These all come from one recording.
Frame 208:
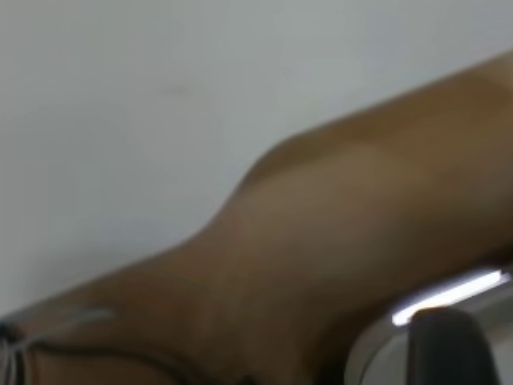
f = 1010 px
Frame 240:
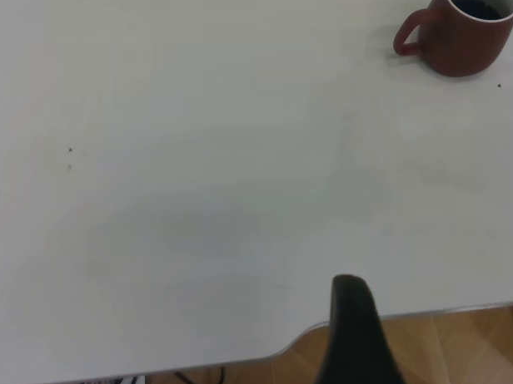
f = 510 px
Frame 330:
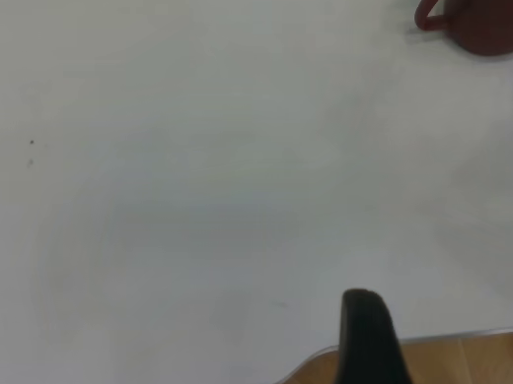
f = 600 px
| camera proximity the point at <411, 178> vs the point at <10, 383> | The point at <10, 383> |
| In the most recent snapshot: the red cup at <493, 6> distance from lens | 52.6 cm |
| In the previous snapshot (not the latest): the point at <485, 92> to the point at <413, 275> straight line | 23.9 cm |
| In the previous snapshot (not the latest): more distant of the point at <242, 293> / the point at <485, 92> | The point at <485, 92> |
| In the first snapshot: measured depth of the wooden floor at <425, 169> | 78.9 cm |
